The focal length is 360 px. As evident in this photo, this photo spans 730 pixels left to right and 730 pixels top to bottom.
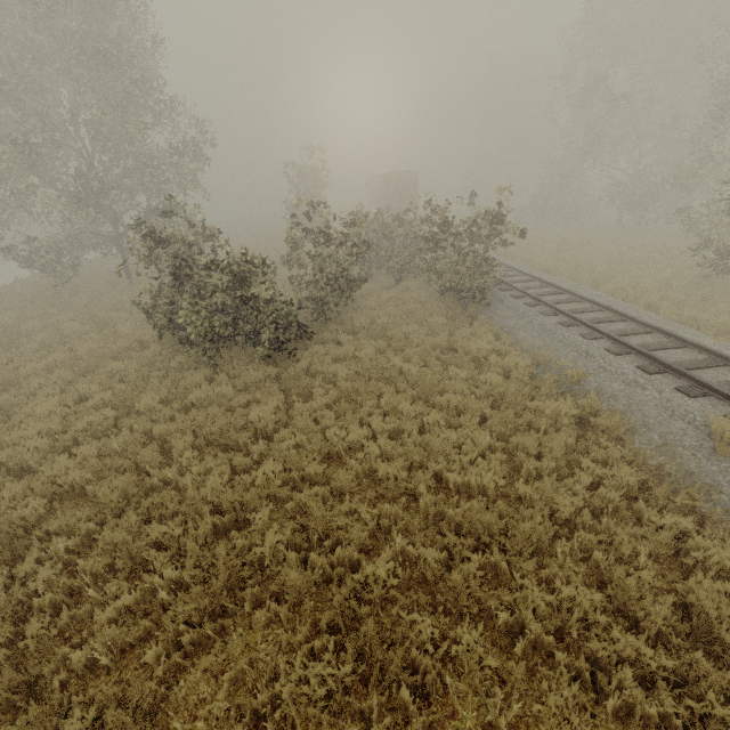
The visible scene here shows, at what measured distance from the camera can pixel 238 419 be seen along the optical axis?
785 centimetres

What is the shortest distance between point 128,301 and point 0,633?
1677cm

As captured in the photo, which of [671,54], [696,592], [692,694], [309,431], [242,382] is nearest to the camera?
[692,694]

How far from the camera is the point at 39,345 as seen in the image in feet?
43.7

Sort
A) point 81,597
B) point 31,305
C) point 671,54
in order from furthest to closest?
point 671,54 > point 31,305 > point 81,597

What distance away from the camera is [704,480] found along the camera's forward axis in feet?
19.1

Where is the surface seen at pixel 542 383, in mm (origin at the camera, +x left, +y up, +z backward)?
(-4210, -447, -8664)

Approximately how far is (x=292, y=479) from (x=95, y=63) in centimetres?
2013

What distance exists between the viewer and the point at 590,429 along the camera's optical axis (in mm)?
7250

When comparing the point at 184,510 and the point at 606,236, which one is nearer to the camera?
the point at 184,510

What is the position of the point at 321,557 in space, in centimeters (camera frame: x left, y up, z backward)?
(60, -264, -502)

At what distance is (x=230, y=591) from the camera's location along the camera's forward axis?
197 inches

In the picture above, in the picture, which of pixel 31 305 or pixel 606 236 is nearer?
pixel 31 305

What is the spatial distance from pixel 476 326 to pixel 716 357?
580 cm

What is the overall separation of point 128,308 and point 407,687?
1843 cm

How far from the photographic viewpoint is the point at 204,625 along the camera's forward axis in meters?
4.71

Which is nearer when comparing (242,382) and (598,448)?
(598,448)

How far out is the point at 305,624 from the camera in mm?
4664

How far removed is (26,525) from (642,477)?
1055 cm

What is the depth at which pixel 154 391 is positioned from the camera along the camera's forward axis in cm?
956

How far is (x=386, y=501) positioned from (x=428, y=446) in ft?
4.31

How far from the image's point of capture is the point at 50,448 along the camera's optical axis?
794cm

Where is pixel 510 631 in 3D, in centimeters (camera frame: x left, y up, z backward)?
(-178, -326, -447)
